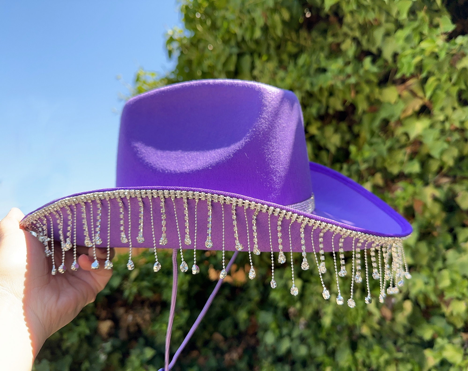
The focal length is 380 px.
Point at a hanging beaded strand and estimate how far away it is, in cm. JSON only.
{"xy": [271, 248], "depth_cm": 34.2}
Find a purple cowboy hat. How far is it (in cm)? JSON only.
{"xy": [226, 189], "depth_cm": 34.6}
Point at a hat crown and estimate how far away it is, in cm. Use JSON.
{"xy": [216, 140], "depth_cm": 37.3}
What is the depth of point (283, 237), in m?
0.34
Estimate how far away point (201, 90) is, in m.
0.38
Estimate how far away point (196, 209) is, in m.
0.32
